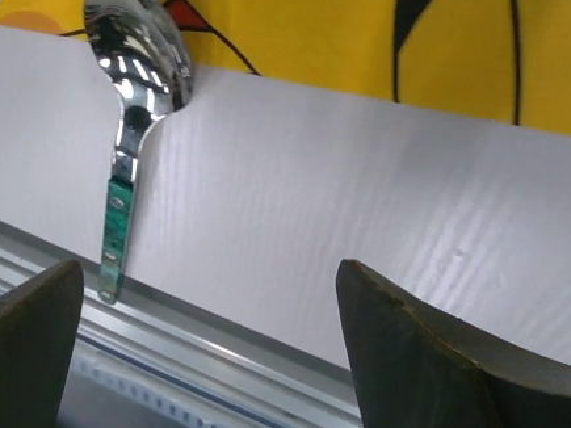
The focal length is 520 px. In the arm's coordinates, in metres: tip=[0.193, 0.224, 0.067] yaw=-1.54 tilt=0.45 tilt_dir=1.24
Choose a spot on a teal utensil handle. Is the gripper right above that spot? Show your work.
Teal utensil handle: pixel (121, 192)
Going straight down, the gripper lands at: (274, 159)
Error right in the picture ≈ -0.064 m
Error up in the picture ≈ -0.032 m
Picture right, in the arm's axes = (cos(yaw), sin(yaw)) = (cos(-1.54), sin(-1.54)) = (0.031, -1.000)
Picture up, in the arm's axes = (-sin(yaw), cos(yaw)) = (1.000, 0.031)
Move = error right × picture right + error up × picture up = -0.064 × (0.031, -1.000) + (-0.032) × (1.000, 0.031) = (-0.034, 0.063) m
Goal = tip + move = (0.193, 0.224) + (-0.034, 0.063) = (0.159, 0.287) m
Length of the move = √((-0.034)² + 0.063²) = 0.072 m
Lined up (within 0.02 m)? 0.072 ≥ 0.02, so no
